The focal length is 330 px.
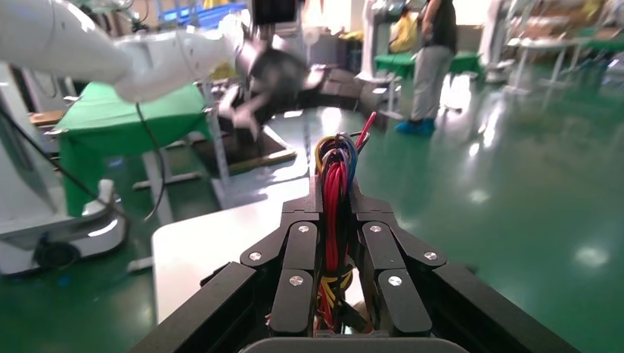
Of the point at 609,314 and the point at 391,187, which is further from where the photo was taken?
the point at 391,187

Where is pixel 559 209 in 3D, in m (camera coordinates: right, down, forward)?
(1.633, 0.220, 2.152)

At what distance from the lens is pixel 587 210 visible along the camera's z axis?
83.78 inches

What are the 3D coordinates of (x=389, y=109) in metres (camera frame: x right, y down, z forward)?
(0.949, -0.826, 4.068)

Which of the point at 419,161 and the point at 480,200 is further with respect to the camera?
the point at 419,161

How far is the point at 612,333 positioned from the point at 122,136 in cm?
219.2

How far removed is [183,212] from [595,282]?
2402 mm

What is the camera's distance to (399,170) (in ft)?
9.112

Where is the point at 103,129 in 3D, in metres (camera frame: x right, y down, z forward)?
(-0.836, -0.187, 1.317)

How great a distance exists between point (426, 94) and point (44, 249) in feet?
10.664

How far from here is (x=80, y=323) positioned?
1511 mm

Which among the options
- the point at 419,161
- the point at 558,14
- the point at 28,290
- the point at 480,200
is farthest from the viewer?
the point at 558,14

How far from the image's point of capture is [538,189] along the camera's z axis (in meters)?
2.390

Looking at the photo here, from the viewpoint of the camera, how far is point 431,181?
8.521ft

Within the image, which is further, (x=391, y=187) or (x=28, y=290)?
(x=391, y=187)

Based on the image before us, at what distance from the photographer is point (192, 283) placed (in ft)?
2.657

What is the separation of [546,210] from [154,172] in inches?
94.17

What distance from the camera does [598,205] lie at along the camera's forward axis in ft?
7.095

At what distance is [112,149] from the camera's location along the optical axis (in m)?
1.368

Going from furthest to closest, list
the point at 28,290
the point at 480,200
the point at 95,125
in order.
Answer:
1. the point at 480,200
2. the point at 28,290
3. the point at 95,125

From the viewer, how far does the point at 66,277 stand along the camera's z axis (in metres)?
1.782

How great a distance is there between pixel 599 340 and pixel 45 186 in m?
2.701

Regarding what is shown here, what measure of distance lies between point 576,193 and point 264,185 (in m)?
2.199
